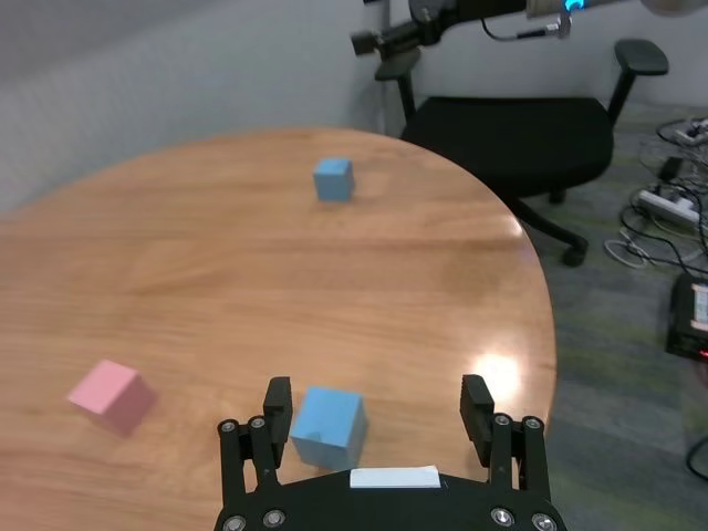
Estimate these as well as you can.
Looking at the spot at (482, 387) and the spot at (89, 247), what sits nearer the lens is the spot at (482, 387).
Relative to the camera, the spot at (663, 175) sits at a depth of 1647 millimeters.
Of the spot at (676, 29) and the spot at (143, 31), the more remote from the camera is the spot at (676, 29).
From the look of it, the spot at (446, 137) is 1180 millimeters from the camera.
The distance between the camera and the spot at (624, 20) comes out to 1098 millimeters.
